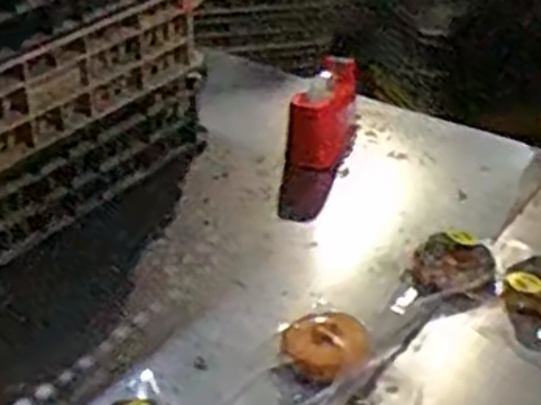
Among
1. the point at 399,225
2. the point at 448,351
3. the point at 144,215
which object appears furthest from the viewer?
the point at 144,215

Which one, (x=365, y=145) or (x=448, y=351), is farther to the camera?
(x=365, y=145)

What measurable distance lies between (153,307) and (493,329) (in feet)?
1.29

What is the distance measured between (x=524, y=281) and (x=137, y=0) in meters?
0.62

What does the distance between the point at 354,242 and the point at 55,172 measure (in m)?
0.40

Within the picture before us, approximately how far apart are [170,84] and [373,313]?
0.46 m

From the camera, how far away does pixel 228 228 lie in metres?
1.25

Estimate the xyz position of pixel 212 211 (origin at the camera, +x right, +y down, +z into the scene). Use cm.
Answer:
(-7.9, 1.1, 126.2)

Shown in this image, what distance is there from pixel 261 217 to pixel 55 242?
0.938 feet

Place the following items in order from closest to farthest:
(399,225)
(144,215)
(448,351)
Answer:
(448,351) → (399,225) → (144,215)

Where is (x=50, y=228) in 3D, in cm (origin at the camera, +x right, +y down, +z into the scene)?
(-29.9, 3.4, 124.7)

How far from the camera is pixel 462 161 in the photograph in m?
1.35

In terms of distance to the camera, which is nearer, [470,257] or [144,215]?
[470,257]

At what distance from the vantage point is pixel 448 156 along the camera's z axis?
1367 mm

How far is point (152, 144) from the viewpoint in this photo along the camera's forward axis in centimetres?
133.0

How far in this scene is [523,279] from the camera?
1095mm

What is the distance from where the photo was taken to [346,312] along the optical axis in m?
1.08

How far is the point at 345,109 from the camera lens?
1435 millimetres

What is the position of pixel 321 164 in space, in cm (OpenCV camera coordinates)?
(7.8, -5.8, 137.8)

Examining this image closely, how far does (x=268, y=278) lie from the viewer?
1.15m

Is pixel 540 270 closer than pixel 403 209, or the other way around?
pixel 540 270

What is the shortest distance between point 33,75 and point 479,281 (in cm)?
60.0

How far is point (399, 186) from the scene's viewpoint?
4.235 feet
